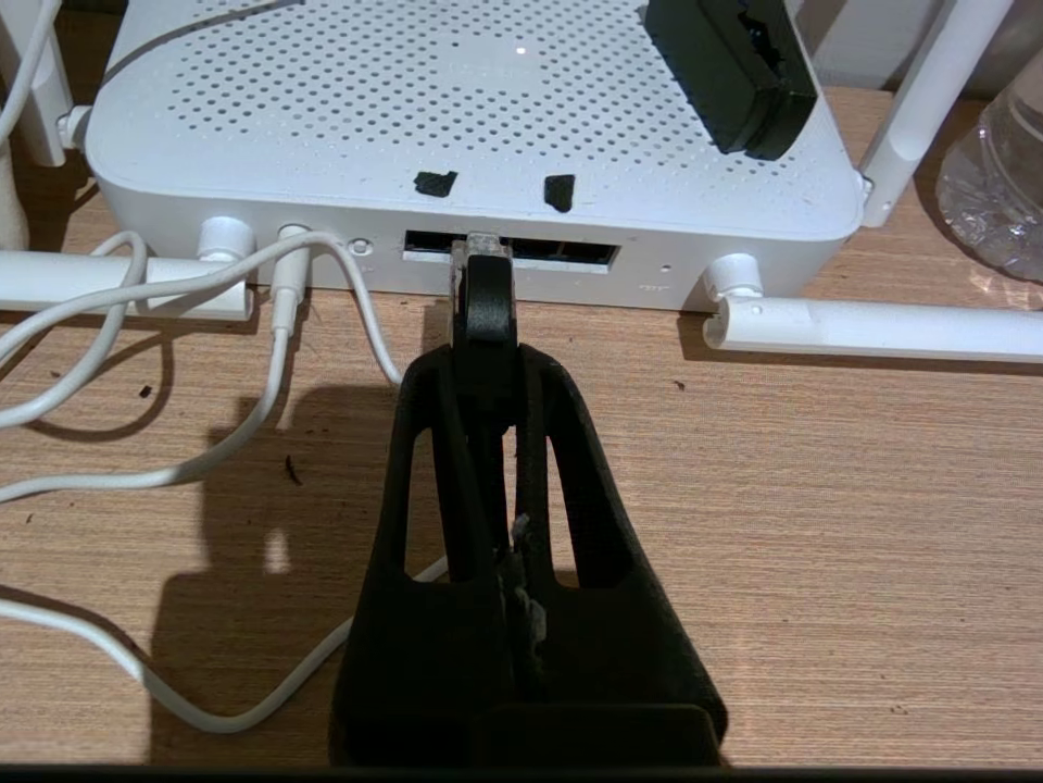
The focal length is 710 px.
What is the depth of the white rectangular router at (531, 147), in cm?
18.4
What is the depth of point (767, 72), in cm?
16.9
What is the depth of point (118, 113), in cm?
17.4
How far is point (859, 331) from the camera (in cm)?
17.4
